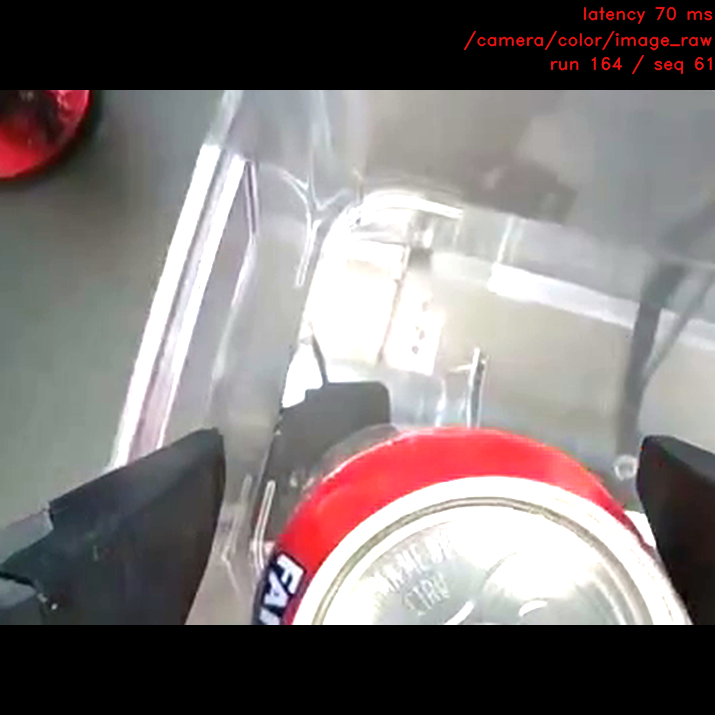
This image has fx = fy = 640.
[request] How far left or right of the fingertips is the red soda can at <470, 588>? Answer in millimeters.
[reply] right 1 mm
